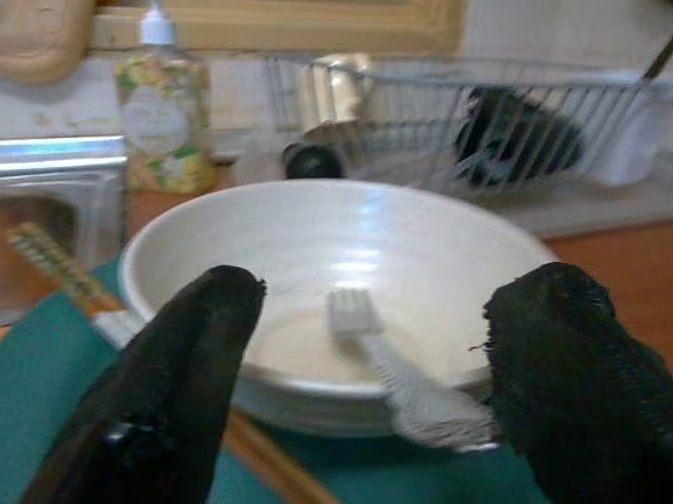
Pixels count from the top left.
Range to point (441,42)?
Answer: 62.2 centimeters
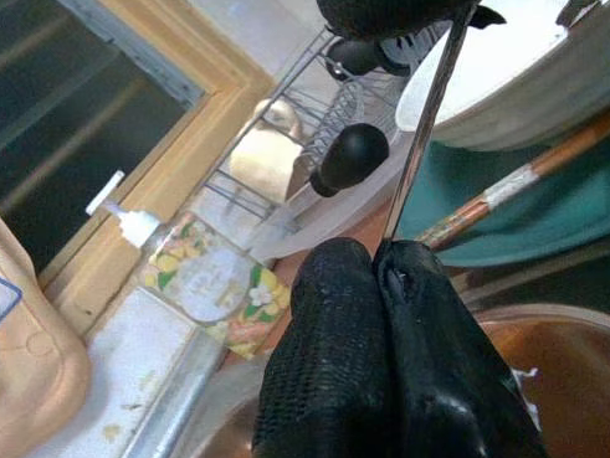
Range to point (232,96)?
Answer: 73.0 centimeters
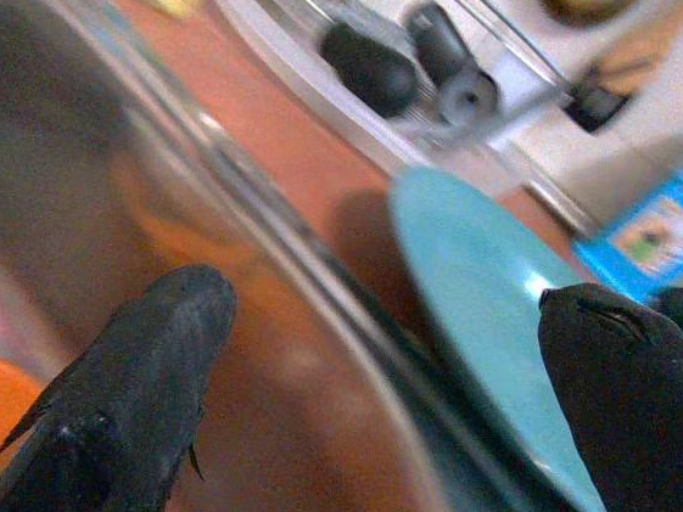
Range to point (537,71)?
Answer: 53.4 centimeters
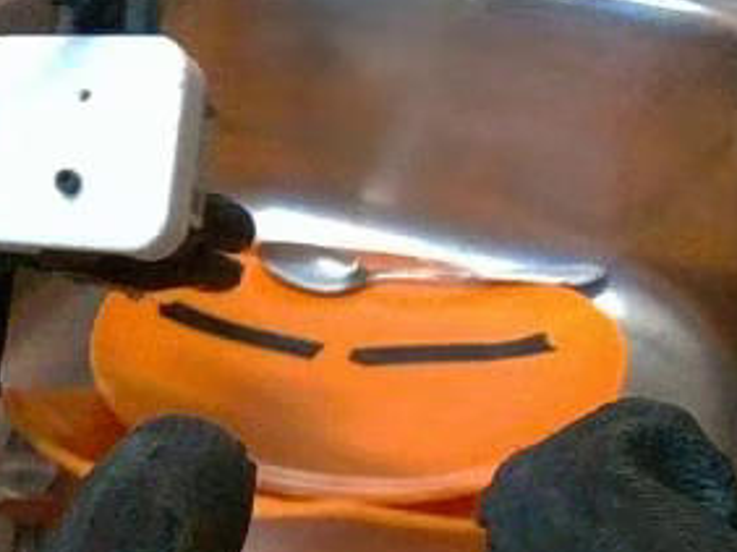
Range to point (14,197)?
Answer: 23.4 centimeters
